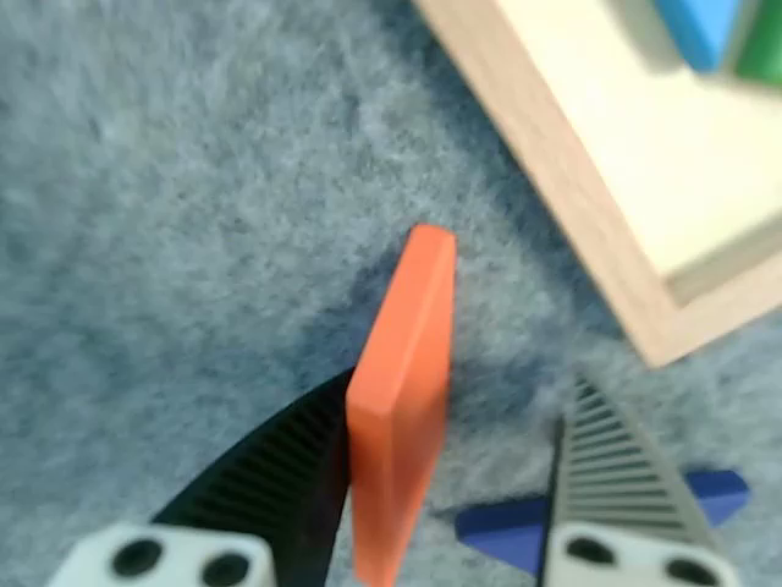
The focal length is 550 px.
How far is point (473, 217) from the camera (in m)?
0.10
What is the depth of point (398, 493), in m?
0.10
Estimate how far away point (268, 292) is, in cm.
11.0
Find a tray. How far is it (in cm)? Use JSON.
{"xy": [550, 185], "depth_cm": 9.2}
